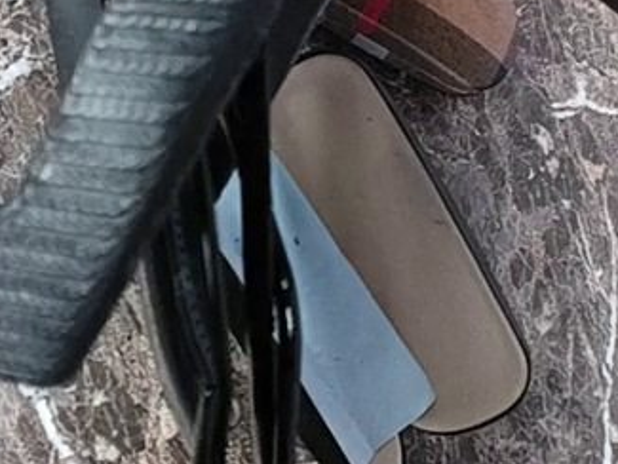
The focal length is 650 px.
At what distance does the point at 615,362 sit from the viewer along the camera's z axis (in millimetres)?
309

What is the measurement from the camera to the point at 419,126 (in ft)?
0.973

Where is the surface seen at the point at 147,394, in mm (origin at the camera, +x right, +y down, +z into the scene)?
(-61, 62, 237)

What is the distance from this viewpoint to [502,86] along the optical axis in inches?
12.51

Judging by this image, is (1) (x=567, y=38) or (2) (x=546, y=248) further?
(1) (x=567, y=38)

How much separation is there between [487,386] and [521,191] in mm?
107

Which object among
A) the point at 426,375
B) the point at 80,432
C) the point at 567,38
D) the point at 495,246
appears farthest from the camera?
the point at 567,38

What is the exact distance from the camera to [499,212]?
30.2 cm

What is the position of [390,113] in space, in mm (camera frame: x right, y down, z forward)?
(30, -43, 236)

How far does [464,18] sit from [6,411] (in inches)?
9.85

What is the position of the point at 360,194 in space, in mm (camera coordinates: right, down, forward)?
(20, -14, 250)

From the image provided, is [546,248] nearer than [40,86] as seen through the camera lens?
No

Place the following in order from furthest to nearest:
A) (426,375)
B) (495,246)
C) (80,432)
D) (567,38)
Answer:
(567,38), (495,246), (426,375), (80,432)

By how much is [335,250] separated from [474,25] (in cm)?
12.0

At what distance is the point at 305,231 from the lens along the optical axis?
9.94 inches

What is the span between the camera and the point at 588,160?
0.327 meters

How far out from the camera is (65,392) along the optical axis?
0.227 m

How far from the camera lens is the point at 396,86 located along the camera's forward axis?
11.70 inches

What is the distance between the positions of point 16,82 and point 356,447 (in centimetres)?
19.9

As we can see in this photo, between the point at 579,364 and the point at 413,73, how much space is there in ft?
0.531

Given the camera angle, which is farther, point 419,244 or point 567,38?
point 567,38

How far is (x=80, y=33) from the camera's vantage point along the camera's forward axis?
12.0 centimetres

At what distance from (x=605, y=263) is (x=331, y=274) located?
0.160 meters
